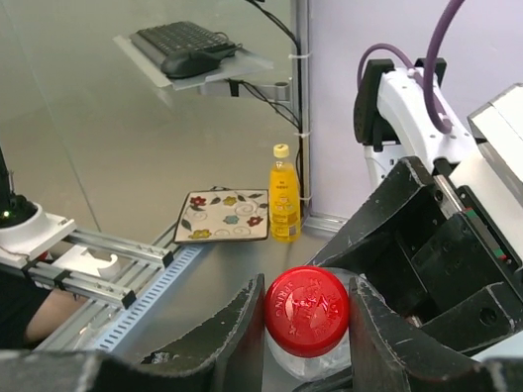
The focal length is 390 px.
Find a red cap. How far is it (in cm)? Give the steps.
Pixel: (306, 299)
Endpoints: (307, 266), (307, 357)
Size in pixels = 357 - 266 = 91 px
True size: about 3.2 cm
Depth = focal length * true size / size in pixels = 390 * 3.2 / 91 = 13.7 cm
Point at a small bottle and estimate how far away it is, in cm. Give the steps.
Pixel: (284, 210)
Endpoints: (269, 193), (298, 193)
Size in pixels = 298 - 269 = 29 px
True size: about 6.0 cm
Depth = focal length * true size / size in pixels = 390 * 6.0 / 29 = 80.7 cm
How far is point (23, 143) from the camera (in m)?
1.554
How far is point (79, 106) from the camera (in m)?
1.287
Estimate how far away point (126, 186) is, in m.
1.282
